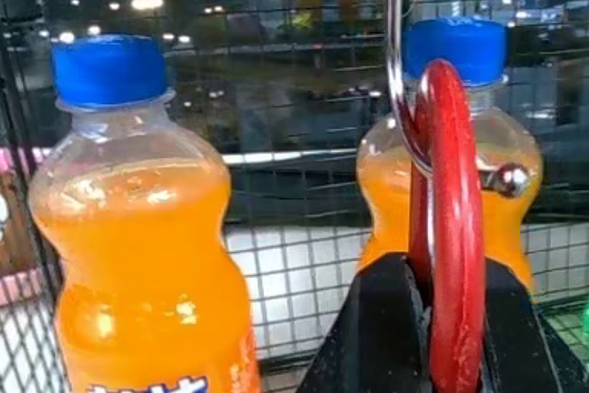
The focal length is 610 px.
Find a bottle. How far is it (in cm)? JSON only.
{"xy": [129, 197], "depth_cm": 17.7}
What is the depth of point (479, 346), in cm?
6.4
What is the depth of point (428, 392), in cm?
6.3
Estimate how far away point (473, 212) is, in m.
0.063
